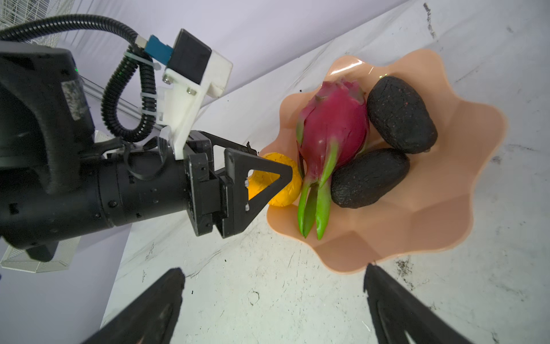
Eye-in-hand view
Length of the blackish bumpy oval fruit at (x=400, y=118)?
around 89mm
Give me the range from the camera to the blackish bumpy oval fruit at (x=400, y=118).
around 203mm
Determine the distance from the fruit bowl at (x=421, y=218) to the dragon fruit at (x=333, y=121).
around 127mm
